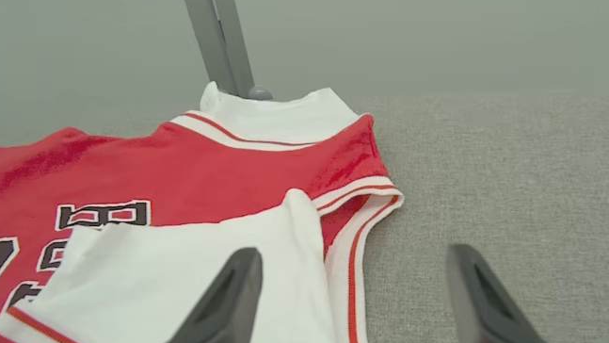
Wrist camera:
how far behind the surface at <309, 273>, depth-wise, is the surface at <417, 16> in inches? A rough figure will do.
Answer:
18 in
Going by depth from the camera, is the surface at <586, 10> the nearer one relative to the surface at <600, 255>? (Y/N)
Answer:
N
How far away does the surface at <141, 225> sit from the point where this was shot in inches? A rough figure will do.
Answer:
11 in
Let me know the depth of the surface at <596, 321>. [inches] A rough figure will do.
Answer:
7 in
